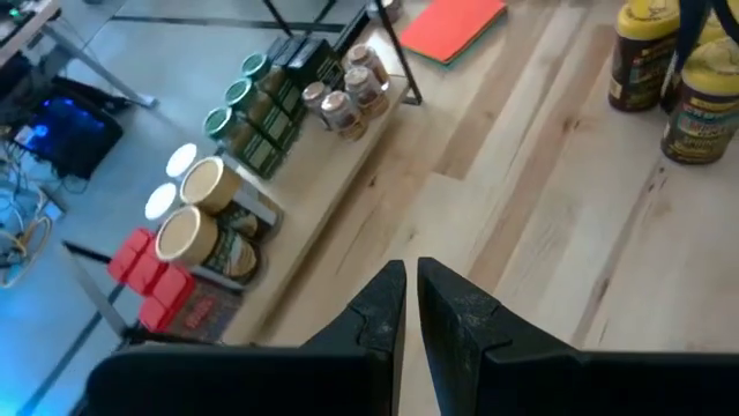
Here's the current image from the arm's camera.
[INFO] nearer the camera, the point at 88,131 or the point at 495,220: point at 495,220
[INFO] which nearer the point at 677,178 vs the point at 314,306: point at 677,178
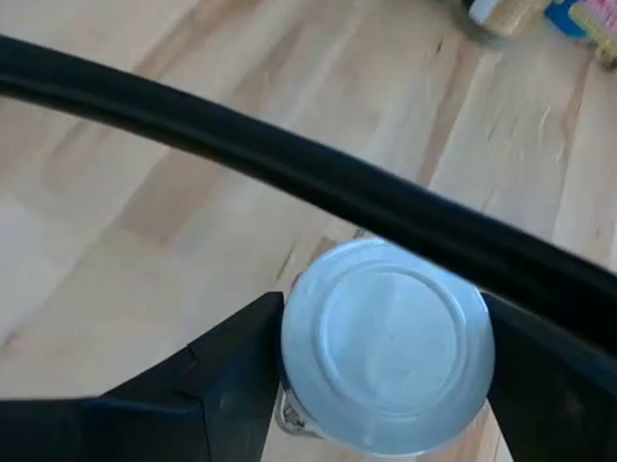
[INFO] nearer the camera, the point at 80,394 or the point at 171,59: point at 80,394
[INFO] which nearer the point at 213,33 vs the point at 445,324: point at 445,324
